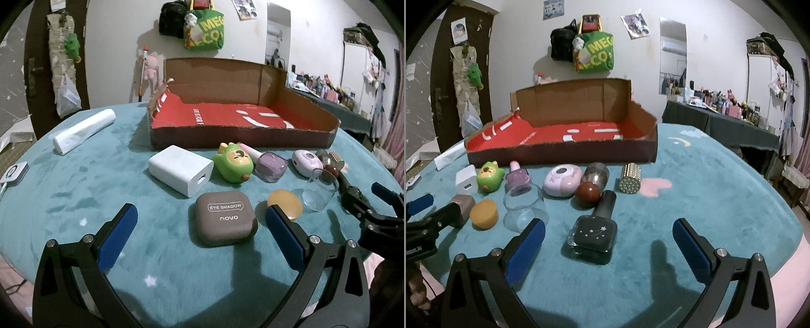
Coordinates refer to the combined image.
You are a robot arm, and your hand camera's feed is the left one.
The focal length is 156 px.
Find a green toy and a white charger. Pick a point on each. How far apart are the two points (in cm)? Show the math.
Green toy: pixel (233, 164), depth: about 15.6 cm
White charger: pixel (181, 170), depth: about 14.8 cm
Offset in the image plane: about 5.3 cm
Depth offset = 15.6 - 14.8 = 0.8 cm
Total distance = sqrt(offset in the image plane^2 + depth offset^2) = sqrt(5.3^2 + 0.8^2) = 5.4 cm
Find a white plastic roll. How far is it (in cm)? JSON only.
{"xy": [84, 131], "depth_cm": 23.9}
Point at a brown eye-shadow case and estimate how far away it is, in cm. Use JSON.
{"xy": [223, 221], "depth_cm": 11.0}
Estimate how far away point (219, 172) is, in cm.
18.4
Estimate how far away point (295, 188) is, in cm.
16.2
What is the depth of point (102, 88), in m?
1.157
